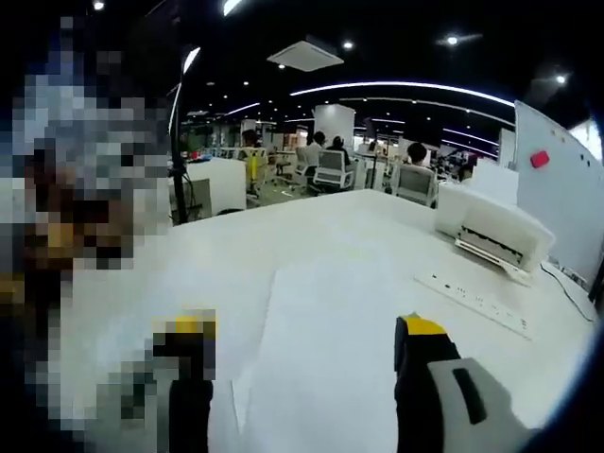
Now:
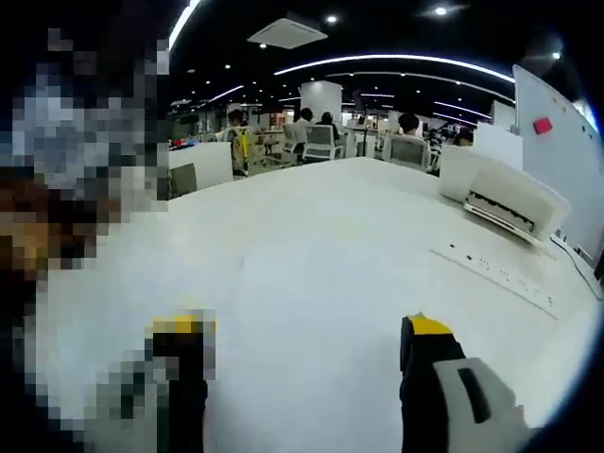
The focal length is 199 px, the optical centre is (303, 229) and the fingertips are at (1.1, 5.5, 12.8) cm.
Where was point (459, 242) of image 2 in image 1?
[443, 274]
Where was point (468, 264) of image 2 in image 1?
[446, 292]
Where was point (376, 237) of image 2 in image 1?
[373, 268]
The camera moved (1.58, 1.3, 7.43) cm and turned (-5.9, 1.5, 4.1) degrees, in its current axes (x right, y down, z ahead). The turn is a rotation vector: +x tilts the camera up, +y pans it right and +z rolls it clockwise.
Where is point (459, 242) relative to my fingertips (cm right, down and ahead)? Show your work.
In image 1: (443, 274)
Lens distortion: too large to triangulate
Depth ≈ 23.6 cm
Right of the camera ≈ 24.2 cm
Down from the camera ≈ 2.0 cm
From the fingertips = (right, down, depth) − fingertips = (24.2, 2.0, 23.6) − (1.1, 5.5, 12.8) = (23.1, -3.5, 10.8) cm
Between the fingers? no
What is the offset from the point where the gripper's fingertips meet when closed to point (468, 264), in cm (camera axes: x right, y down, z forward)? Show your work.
In image 1: (446, 292)
Lens distortion: too large to triangulate
Depth ≈ 19.0 cm
Right of the camera ≈ 21.6 cm
Down from the camera ≈ 4.5 cm
From the fingertips = (right, down, depth) − fingertips = (21.6, 4.5, 19.0) − (1.1, 5.5, 12.8) = (20.5, -1.0, 6.2) cm
Between the fingers? no
